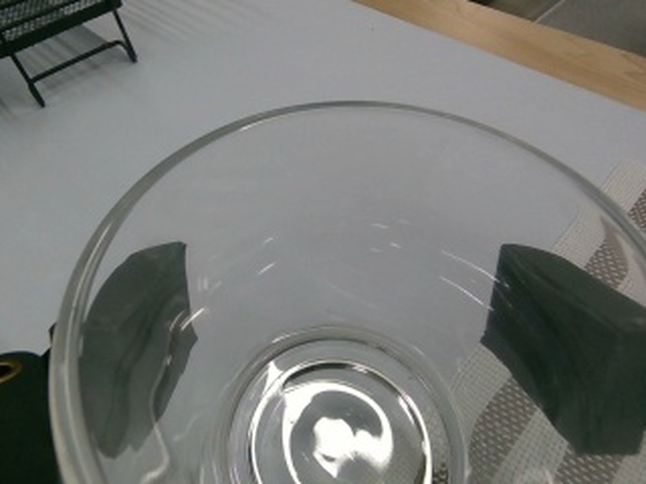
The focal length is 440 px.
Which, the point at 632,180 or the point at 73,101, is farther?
the point at 73,101

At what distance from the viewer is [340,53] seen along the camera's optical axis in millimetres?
272

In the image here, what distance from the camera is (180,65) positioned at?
10.66 inches

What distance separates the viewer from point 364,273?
0.150 m

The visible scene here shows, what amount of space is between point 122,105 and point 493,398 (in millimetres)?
239

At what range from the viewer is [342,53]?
0.272 metres

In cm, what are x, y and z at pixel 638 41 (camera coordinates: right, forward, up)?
(103.1, 147.3, 65.7)

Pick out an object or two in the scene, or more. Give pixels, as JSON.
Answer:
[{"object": "clear drinking glass", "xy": [352, 333]}]

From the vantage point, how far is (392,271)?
0.491 ft

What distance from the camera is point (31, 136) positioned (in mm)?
233

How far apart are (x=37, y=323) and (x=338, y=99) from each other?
0.594ft

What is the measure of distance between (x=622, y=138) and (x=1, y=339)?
289 millimetres

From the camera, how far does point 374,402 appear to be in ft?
0.378

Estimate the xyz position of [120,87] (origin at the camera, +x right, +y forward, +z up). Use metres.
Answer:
(-0.122, 0.258, 0.093)

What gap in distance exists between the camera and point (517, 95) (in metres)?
0.242

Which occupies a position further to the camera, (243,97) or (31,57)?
(31,57)

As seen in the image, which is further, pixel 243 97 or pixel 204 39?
pixel 204 39

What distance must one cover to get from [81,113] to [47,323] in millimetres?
136
